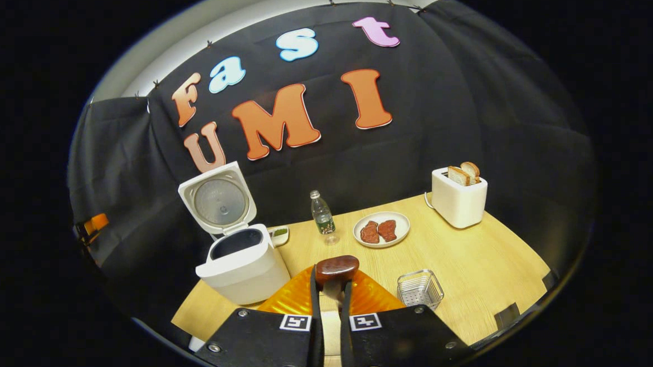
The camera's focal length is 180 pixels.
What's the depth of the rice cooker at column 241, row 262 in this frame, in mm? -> The camera sees the rice cooker at column 241, row 262 at a depth of 320mm.
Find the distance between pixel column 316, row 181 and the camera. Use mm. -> Pixel column 316, row 181 sits 851mm from the camera.
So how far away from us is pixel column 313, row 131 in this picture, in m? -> The distance between the lens and pixel column 313, row 131 is 0.764m.
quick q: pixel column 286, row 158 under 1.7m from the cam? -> Yes
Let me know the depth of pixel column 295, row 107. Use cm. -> Pixel column 295, row 107 is at a depth of 72.2cm.
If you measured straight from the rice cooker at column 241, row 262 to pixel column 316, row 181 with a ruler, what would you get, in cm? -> The vector from the rice cooker at column 241, row 262 to pixel column 316, row 181 has a length of 58.5cm.
